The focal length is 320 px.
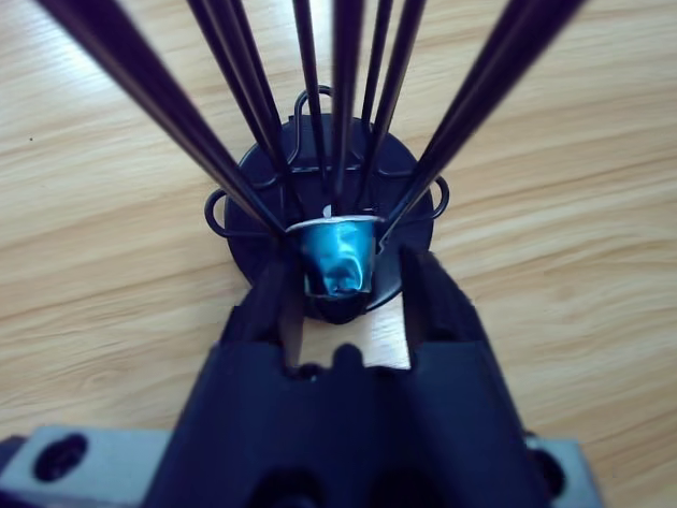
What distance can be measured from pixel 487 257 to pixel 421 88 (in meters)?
0.104

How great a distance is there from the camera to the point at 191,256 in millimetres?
172

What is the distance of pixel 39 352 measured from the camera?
6.46 inches

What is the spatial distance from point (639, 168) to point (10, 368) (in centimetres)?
37.0

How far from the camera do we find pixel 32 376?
0.162m

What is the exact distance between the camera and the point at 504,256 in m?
0.176

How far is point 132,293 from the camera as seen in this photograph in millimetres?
169

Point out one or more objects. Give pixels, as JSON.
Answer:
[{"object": "shiny blue foil capsule", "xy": [337, 257]}]

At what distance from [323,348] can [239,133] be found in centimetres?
12.7

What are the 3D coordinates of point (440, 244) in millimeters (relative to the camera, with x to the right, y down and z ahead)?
(56, -5, 176)

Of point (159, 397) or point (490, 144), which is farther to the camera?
point (490, 144)

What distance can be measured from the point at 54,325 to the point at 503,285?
241 millimetres

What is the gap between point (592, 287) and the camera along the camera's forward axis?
0.174m

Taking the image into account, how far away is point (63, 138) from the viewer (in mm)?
180

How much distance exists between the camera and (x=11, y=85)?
18.3 centimetres

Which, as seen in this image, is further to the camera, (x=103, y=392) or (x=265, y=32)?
(x=265, y=32)

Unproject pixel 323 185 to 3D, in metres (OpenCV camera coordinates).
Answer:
(-0.007, -0.035, 0.164)
